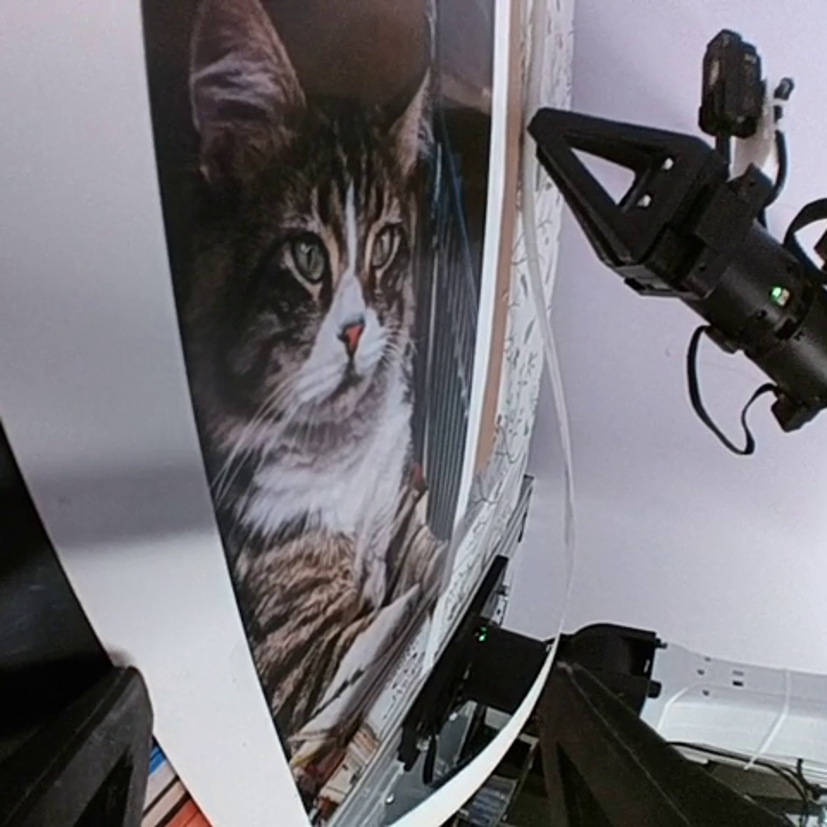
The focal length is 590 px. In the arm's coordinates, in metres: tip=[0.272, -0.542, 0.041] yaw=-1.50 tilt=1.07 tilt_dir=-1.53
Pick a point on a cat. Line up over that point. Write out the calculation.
Cat: at (297, 319)
Spot straight below the gripper: (191, 628)
Offset right in the image ≈ 0.044 m
Offset up in the image ≈ 0.050 m
Image right, in the arm's axes = (cos(yaw), sin(yaw)) = (cos(-1.50), sin(-1.50)) = (0.071, -0.997)
Image up, in the arm's axes = (-sin(yaw), cos(yaw)) = (0.997, 0.071)
Move = offset right * image right + offset up * image up = 0.044 * (0.071, -0.997) + 0.050 * (0.997, 0.071) = (0.053, -0.040) m
Target = tip + move = (0.272, -0.542) + (0.053, -0.040) = (0.325, -0.582) m
Distance to move = sqrt(0.053^2 + (-0.040)^2) = 0.066 m
Lined up before the move (within 0.02 m)? 0.066 >= 0.02, so no
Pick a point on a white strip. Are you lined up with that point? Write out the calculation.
White strip: at (31, 90)
Spot straight below the gripper: (191, 628)
Offset right in the image ≈ -0.012 m
Offset up in the image ≈ 0.097 m
Image right, in the arm's axes = (cos(yaw), sin(yaw)) = (cos(-1.50), sin(-1.50)) = (0.071, -0.997)
Image up, in the arm's axes = (-sin(yaw), cos(yaw)) = (0.997, 0.071)
Move = offset right * image right + offset up * image up = -0.012 * (0.071, -0.997) + 0.097 * (0.997, 0.071) = (0.096, 0.019) m
Target = tip + move = (0.272, -0.542) + (0.096, 0.019) = (0.368, -0.523) m
Distance to move = sqrt(0.096^2 + 0.019^2) = 0.098 m
Lined up (within 0.02 m)? 0.098 >= 0.02, so no
